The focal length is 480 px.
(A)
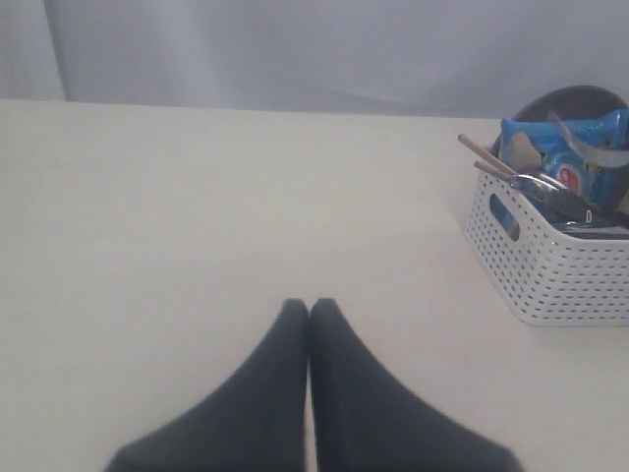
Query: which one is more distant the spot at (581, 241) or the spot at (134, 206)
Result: The spot at (134, 206)
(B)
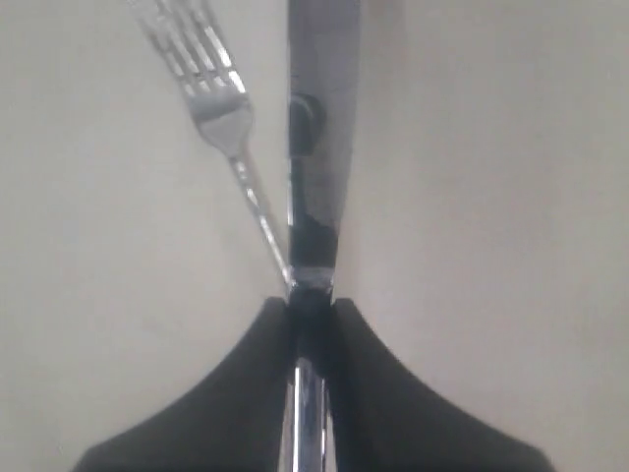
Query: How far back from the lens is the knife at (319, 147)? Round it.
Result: 4 inches
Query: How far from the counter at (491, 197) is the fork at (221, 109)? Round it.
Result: 5 inches
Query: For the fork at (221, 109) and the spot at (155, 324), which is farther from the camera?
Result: The spot at (155, 324)
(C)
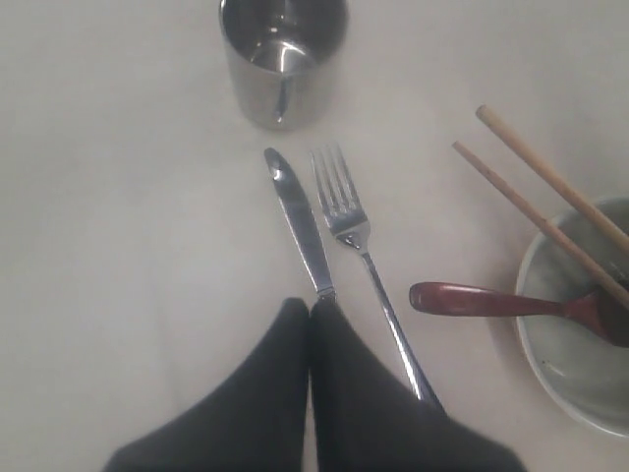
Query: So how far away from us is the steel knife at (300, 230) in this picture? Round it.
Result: 12 inches
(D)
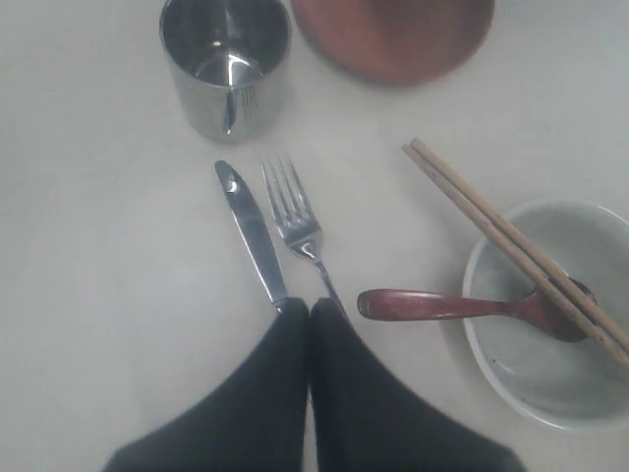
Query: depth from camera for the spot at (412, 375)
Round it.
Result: 12 inches
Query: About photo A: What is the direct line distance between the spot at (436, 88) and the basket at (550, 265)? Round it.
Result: 20 inches
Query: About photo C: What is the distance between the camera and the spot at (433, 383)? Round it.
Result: 12 inches
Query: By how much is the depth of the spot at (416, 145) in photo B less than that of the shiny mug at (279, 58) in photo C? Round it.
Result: 5 inches
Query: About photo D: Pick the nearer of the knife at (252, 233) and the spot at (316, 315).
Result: The spot at (316, 315)
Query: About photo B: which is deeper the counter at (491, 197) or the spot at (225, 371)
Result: The counter at (491, 197)
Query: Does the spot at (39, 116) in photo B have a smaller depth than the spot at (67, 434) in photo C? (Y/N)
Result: Y
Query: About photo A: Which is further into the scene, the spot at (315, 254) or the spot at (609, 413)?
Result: The spot at (315, 254)
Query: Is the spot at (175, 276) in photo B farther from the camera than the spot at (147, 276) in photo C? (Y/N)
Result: N
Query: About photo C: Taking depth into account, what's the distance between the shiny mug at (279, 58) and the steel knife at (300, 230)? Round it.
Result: 5 inches
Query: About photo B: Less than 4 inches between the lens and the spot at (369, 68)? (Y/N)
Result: N
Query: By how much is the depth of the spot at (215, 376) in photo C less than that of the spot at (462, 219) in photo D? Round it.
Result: 2 inches
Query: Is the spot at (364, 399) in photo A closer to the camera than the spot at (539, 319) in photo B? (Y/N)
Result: Y
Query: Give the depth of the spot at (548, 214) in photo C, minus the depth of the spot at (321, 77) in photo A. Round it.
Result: -16 inches
